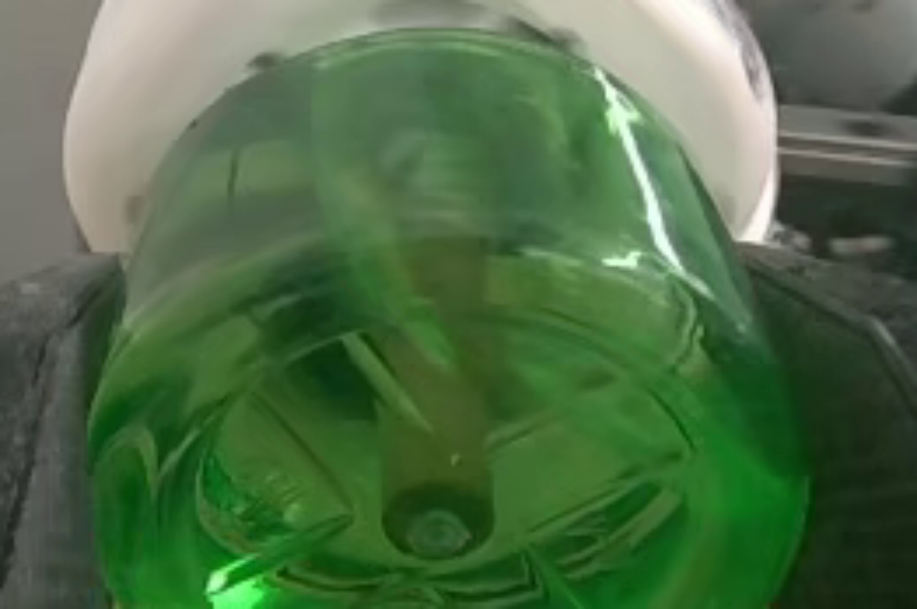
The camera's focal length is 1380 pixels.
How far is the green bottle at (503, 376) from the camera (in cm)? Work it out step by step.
Real span ≈ 3.9 cm
Endpoints: (97, 478), (749, 315)
Span in pixels = sqrt((749 - 97)^2 + (478 - 315)^2) = 672 px
Depth = focal length * real span / span in pixels = 1380 * 3.9 / 672 = 8.0 cm
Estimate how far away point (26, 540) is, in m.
0.066
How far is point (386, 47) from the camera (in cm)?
9.4
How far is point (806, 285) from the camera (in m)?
0.085
